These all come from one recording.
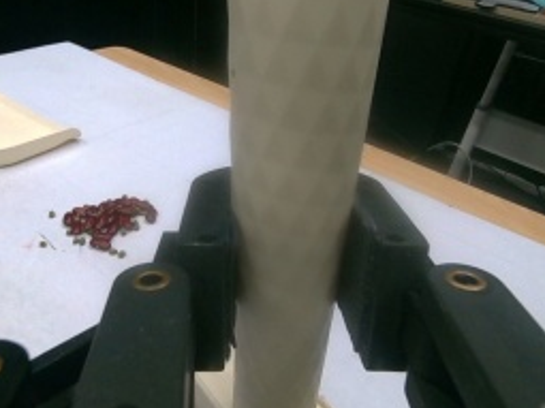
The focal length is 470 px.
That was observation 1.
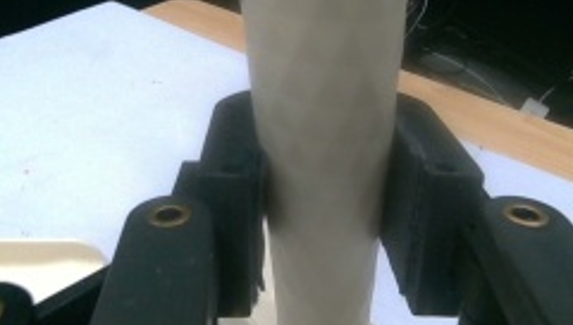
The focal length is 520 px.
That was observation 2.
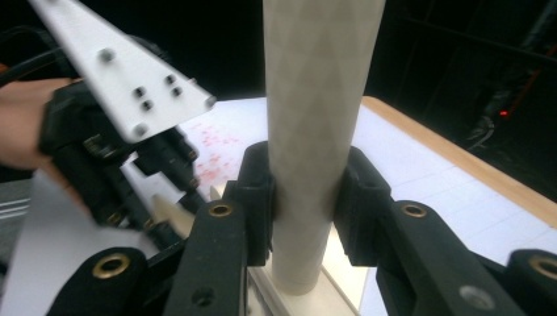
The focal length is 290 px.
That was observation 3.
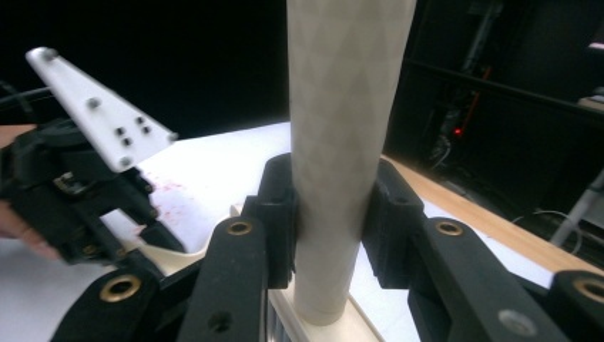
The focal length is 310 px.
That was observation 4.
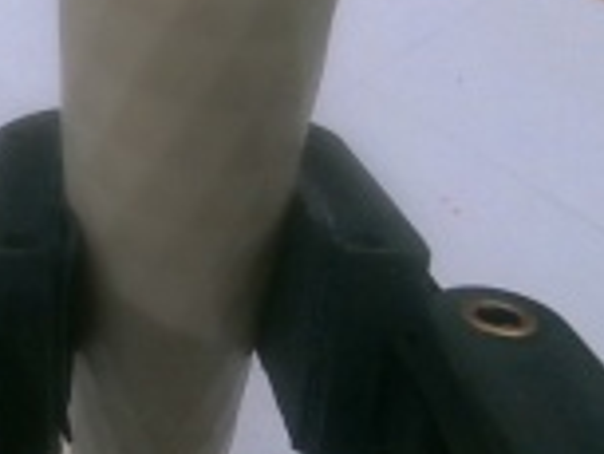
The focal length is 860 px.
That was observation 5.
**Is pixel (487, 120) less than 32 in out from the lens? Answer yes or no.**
Yes.

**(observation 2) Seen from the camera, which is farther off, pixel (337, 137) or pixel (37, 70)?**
Farther: pixel (37, 70)

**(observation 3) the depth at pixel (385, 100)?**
The depth is 55.6 in.

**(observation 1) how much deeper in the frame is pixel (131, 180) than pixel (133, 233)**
Approximately 2.3 in.

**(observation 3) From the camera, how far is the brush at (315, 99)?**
Close to 2.6 in.

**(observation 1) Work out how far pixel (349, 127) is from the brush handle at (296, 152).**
About 0.4 in.

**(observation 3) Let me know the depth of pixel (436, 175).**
Approximately 14.8 in.

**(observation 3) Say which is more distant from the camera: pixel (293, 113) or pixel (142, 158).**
Pixel (142, 158).

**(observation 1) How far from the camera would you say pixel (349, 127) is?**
2.9 in or so.

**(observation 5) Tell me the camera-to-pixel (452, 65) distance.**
I'd say 15.5 in.

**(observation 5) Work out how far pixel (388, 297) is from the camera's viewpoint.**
Pixel (388, 297) sits about 3.2 in away.

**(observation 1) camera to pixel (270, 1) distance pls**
The camera is 2.5 in from pixel (270, 1).

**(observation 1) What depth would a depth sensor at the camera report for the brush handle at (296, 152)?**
Roughly 2.9 in.

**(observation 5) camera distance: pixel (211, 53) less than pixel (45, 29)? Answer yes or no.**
Yes.

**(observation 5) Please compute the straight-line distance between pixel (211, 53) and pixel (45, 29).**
I'd say 12.2 in.

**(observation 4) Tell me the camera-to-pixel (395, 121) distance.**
Around 56.9 in.

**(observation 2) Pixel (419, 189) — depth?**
That's 3.1 in.

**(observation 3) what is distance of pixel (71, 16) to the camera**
About 4.6 in from the camera.

